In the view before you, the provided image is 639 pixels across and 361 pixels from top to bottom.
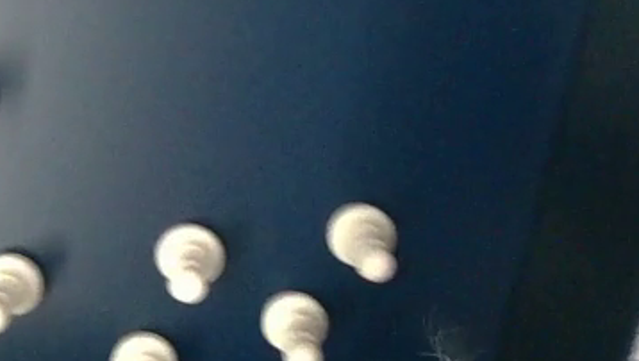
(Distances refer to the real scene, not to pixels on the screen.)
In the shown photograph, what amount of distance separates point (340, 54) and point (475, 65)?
3.3cm

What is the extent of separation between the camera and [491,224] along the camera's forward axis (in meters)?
0.201

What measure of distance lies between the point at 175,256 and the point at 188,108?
1.43 inches

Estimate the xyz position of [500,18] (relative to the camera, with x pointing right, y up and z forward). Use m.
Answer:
(0.043, 0.038, 0.186)

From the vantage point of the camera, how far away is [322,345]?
20.3 cm

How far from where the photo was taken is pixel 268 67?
0.182 meters

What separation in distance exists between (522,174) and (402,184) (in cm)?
3.0

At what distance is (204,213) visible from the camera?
190mm

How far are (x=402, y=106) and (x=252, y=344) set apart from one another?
7.3cm

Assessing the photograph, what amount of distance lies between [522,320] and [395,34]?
0.258 feet

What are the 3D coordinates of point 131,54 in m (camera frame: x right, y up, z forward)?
(-0.045, 0.030, 0.177)

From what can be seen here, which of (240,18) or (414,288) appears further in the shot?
(414,288)

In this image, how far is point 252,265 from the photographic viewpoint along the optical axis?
195mm

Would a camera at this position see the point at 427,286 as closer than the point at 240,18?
No

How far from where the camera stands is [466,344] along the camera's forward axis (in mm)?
209

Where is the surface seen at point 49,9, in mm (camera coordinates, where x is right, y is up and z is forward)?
(-62, 39, 171)

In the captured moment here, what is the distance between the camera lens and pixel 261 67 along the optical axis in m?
0.181

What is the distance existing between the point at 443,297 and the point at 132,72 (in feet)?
0.323

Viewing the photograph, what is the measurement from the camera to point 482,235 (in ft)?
0.660

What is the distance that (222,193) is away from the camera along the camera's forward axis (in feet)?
0.620
